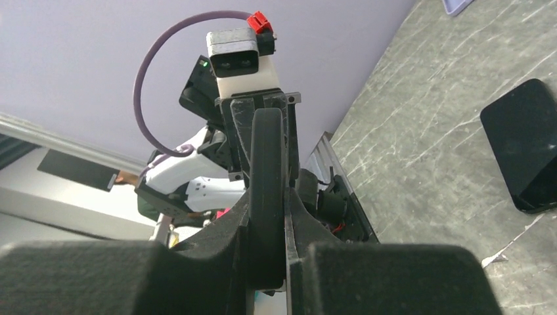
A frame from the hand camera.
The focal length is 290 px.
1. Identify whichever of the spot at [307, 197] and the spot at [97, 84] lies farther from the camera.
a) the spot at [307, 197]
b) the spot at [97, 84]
b) the spot at [97, 84]
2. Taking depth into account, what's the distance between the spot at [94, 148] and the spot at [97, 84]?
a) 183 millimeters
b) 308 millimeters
a) 183 millimeters
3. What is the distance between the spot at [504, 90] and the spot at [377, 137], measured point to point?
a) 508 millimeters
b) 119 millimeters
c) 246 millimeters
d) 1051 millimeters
c) 246 millimeters
